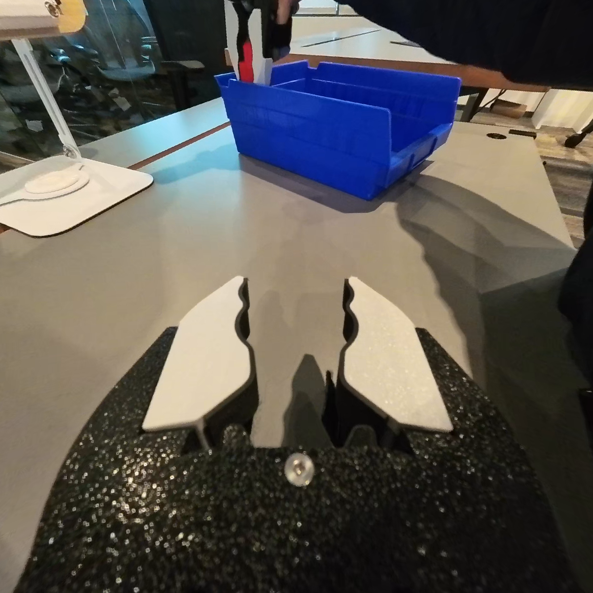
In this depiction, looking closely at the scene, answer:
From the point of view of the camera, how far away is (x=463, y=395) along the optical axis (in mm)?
68

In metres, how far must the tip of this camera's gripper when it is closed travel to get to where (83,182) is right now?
0.39

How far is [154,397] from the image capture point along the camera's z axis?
6.7 cm

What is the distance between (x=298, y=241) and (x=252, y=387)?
219 millimetres

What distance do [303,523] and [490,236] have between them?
339mm

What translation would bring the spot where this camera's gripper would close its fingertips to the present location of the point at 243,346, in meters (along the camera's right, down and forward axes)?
(-0.018, 0.026, -0.061)

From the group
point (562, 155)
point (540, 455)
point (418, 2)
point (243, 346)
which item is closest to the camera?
point (243, 346)

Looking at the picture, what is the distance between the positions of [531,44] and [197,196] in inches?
14.70

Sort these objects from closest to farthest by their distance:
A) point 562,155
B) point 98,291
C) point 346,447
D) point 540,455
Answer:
point 346,447 < point 540,455 < point 98,291 < point 562,155

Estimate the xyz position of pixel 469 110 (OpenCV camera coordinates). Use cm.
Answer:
(86.3, -92.8, 124.0)

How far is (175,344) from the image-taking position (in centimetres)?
8.4

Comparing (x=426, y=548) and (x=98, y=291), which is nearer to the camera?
(x=426, y=548)

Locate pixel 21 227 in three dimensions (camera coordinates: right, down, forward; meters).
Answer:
(-0.314, -0.079, 0.284)

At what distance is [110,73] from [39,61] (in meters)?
0.55

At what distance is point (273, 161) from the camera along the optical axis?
395 millimetres

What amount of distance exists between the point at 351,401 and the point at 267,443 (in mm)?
101

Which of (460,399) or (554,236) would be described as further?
(554,236)

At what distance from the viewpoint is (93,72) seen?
247.9 centimetres

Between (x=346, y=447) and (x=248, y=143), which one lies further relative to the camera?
(x=248, y=143)

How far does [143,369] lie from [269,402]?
10.3cm

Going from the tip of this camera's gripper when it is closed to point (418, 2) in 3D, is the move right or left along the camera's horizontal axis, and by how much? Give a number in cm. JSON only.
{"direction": "right", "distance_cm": 12.5}

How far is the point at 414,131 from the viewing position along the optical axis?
40.8 centimetres

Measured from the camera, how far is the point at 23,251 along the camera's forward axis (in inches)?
10.32

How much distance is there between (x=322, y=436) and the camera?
0.490 feet

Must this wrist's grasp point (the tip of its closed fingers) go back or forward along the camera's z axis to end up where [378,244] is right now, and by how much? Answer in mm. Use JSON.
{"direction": "forward", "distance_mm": 127}

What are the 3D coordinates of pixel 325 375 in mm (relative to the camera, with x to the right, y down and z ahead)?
(21, 55, 174)

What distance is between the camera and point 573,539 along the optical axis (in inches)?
4.72
